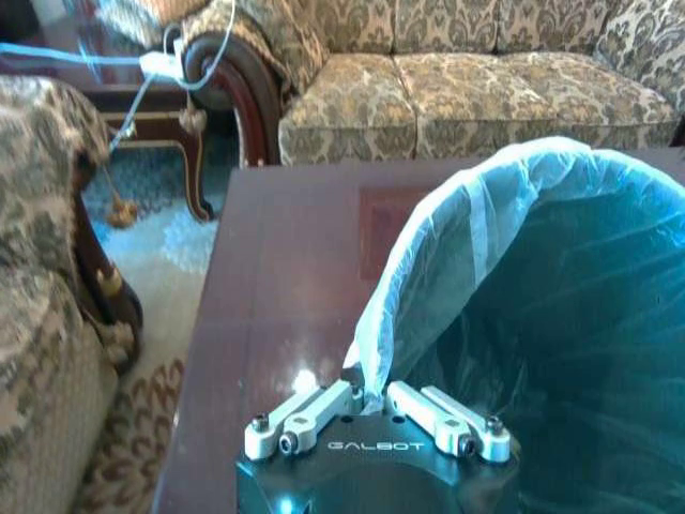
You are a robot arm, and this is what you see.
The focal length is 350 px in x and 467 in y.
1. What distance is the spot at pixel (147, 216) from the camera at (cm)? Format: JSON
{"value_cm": 162.0}
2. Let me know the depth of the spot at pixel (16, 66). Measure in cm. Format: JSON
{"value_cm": 131.5}
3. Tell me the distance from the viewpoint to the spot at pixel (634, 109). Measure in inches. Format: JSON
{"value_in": 53.1}
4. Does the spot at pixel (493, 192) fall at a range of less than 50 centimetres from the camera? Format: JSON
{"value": true}
